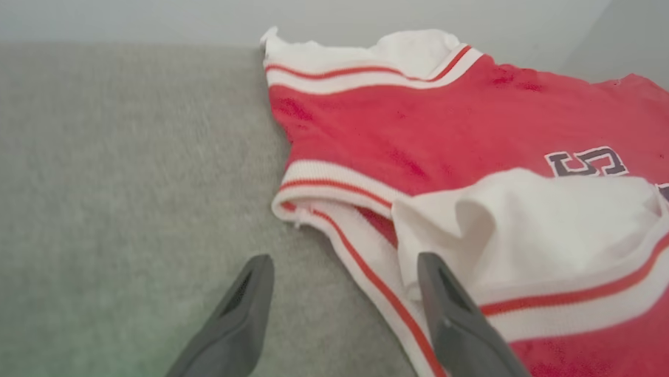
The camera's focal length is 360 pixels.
Give me the depth of the spot at (21, 155).
That's 15.0 cm.

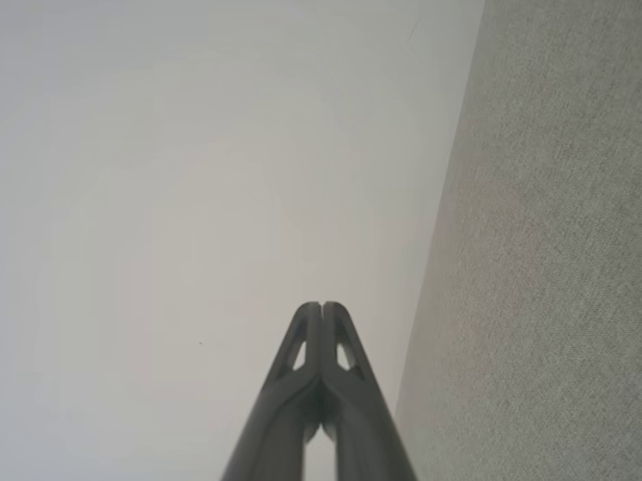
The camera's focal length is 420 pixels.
Give me the depth of the spot at (639, 480).
That's 15.4 cm.

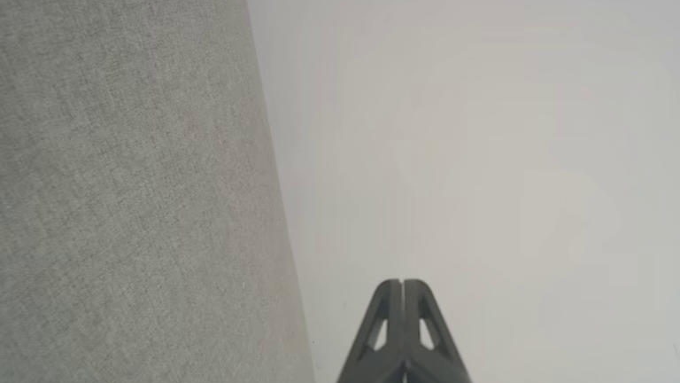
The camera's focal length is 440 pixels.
Give me the depth of the spot at (547, 42).
That's 46.4 cm.

